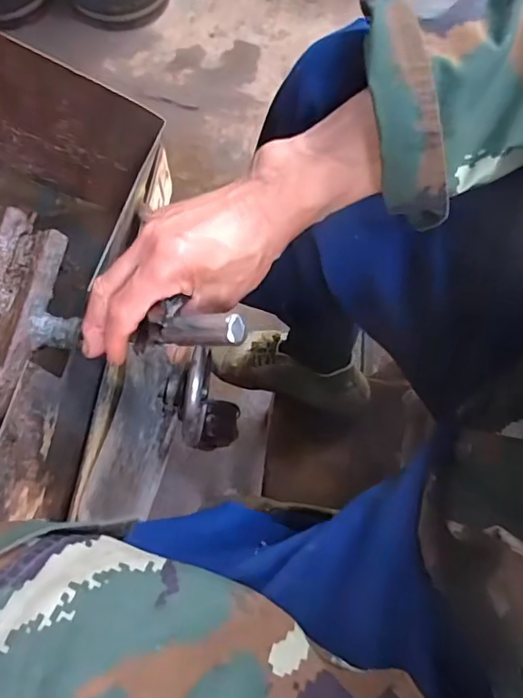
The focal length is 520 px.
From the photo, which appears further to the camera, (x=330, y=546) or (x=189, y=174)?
(x=189, y=174)

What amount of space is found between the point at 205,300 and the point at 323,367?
35.6 centimetres

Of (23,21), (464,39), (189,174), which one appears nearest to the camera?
(464,39)

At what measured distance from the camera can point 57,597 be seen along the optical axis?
0.206m

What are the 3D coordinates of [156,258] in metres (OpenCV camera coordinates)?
(-0.063, -0.054, 0.298)

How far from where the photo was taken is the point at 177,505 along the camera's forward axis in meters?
1.172

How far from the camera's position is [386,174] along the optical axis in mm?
287

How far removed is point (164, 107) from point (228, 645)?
1535 millimetres

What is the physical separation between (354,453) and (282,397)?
13.0cm

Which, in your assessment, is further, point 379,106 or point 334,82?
point 334,82

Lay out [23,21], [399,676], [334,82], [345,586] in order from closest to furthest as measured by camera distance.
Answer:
[399,676] → [345,586] → [334,82] → [23,21]

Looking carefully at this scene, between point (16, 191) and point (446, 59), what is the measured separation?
1.677ft

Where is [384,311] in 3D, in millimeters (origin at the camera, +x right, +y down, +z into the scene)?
(92, -30, 397)

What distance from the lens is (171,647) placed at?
0.218 metres

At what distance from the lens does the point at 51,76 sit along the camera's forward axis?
40.3cm

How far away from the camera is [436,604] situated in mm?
319

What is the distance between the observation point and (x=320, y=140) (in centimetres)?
31.8

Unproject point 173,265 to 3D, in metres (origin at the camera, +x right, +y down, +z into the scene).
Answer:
(-0.053, -0.050, 0.300)

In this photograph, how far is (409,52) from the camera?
10.57 inches

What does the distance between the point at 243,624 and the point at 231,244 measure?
199 mm

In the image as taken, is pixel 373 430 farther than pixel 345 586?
Yes

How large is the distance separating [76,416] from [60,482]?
0.054 metres

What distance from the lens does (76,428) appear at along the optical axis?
0.431m
